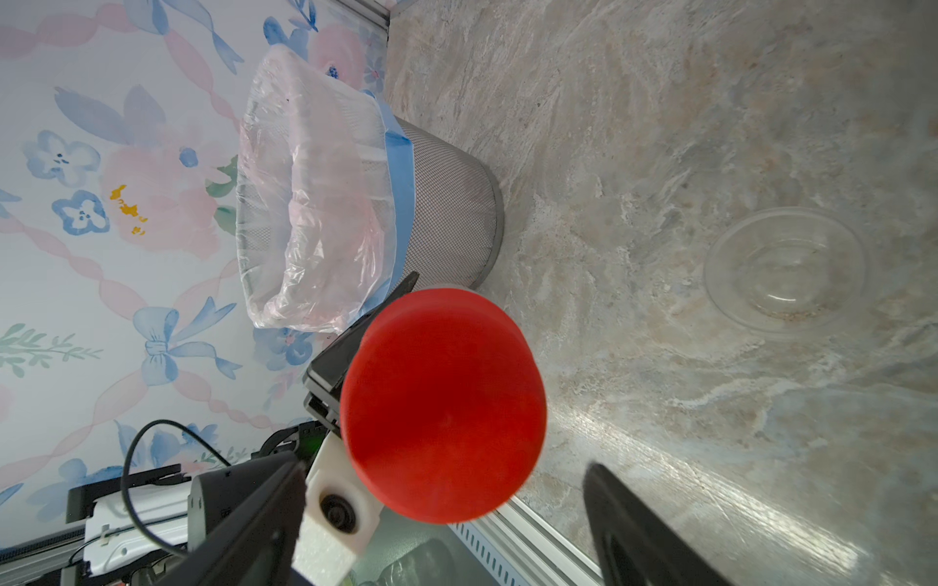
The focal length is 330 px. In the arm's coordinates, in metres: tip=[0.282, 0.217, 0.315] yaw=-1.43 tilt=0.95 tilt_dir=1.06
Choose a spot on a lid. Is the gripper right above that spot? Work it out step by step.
Lid: at (441, 406)
Going straight down, the gripper lands at: (452, 479)
Gap right in the image ≈ -0.001 m
Gap up in the image ≈ 0.020 m
Image right, in the arm's axes = (cos(yaw), sin(yaw)) = (cos(-1.43), sin(-1.43)) = (0.140, -0.990)
Image up, in the arm's axes = (-sin(yaw), cos(yaw)) = (0.990, 0.140)
Move = gap right × image right + gap up × image up = -0.001 × (0.140, -0.990) + 0.020 × (0.990, 0.140) = (0.020, 0.004) m
Target = tip + move = (0.282, 0.217) + (0.020, 0.004) = (0.302, 0.221) m
Length of the move = √(0.020² + 0.004²) = 0.02040 m
Lined up (within 0.02 m)? 0.02040 ≥ 0.02, so no
